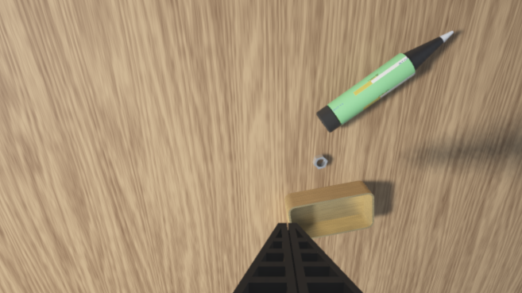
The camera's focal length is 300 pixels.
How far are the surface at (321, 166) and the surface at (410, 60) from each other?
96 mm
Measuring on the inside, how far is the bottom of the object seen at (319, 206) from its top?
18 mm
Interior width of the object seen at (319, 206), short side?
32 mm
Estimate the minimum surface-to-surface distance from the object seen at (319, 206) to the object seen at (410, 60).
52 mm
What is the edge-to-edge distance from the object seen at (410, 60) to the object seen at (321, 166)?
22 mm
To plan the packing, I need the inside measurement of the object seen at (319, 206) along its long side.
66 mm
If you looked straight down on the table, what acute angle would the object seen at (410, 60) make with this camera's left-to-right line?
37°
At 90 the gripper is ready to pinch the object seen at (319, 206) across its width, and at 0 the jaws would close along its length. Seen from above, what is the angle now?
9°
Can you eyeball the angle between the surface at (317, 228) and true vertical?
0°
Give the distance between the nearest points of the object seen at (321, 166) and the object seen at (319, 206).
21 mm
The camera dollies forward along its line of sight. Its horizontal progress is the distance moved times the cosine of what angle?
66°
